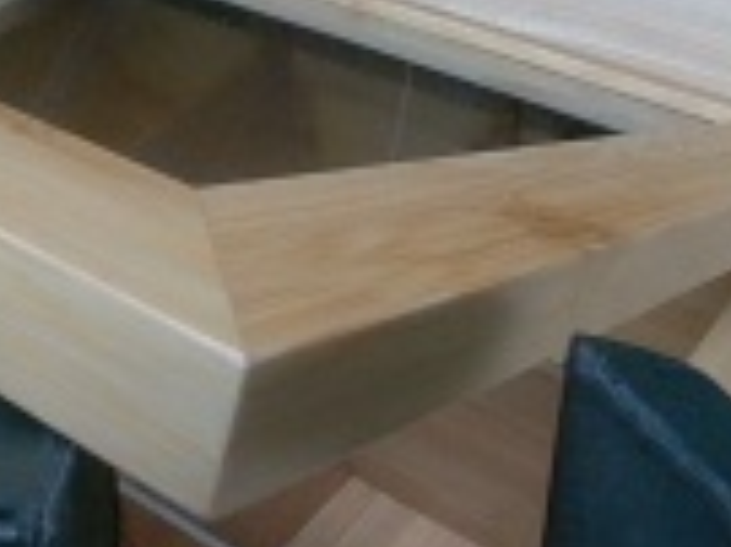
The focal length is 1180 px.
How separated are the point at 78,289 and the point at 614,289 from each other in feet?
0.22

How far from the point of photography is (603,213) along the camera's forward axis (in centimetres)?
12.8

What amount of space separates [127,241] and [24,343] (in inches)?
0.39

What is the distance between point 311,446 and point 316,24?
23.4 cm

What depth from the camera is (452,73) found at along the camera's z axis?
0.953 feet

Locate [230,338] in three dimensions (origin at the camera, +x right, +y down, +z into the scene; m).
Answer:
(-0.008, 0.004, 0.069)

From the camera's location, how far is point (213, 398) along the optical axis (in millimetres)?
69

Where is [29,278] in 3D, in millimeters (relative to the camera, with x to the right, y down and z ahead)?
(-22, 0, 75)

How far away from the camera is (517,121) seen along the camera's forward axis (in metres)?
0.29

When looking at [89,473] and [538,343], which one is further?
[538,343]

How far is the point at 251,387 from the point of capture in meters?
0.07

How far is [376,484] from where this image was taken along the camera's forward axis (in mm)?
288

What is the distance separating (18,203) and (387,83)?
219mm

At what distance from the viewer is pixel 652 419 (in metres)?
0.09

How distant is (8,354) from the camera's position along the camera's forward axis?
0.254ft

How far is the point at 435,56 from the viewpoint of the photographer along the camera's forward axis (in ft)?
0.95

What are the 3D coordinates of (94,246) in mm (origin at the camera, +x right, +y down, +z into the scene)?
(-18, -2, 77)

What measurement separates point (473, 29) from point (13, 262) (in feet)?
0.79

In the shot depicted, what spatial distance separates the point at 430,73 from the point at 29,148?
0.21 m

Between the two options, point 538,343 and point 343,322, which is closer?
point 343,322
